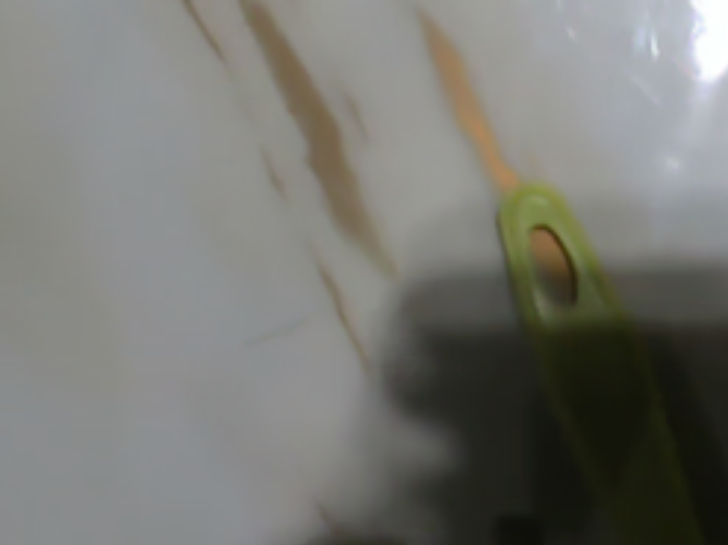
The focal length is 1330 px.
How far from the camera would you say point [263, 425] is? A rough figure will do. I'd say 23 cm.
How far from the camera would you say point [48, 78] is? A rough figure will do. I'd say 23 cm.
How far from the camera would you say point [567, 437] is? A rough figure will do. I'd say 22 cm.
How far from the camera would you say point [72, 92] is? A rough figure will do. I'd say 23 cm.
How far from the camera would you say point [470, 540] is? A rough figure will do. I'd say 22 cm.
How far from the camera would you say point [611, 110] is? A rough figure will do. I'd say 21 cm.
